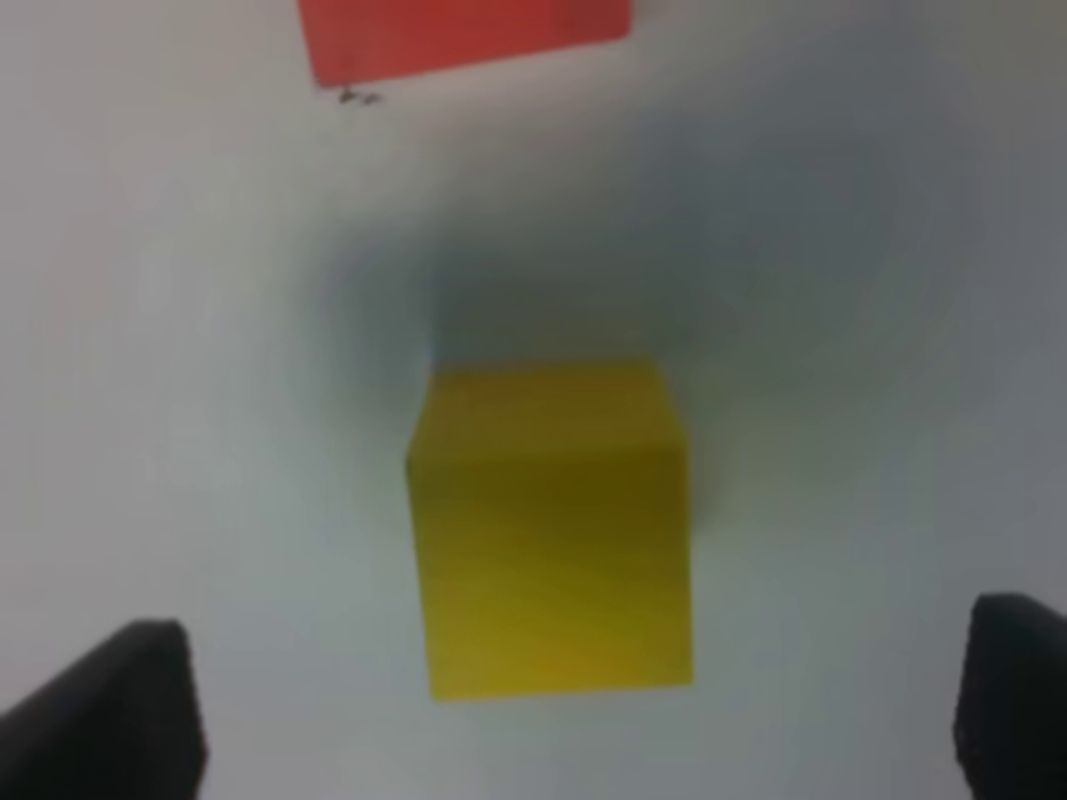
Comparing the yellow cube at (554,527) with the red cube at (459,34), the nearer to the camera is the red cube.
The breadth of the yellow cube at (554,527) is about 4.1 centimeters.
